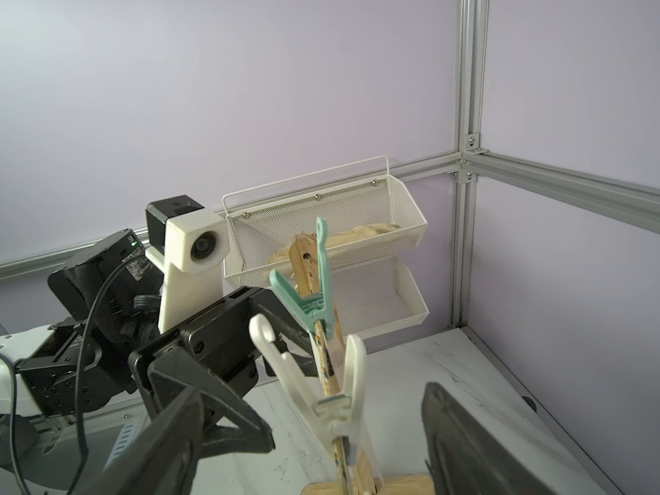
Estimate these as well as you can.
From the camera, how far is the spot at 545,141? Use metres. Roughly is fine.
0.43 m
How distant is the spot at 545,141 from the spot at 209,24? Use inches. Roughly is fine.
21 in
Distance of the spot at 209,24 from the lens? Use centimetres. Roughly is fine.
41 cm
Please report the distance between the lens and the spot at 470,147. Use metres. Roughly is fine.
0.56 m
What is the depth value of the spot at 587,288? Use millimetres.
422 mm
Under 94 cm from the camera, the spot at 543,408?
yes
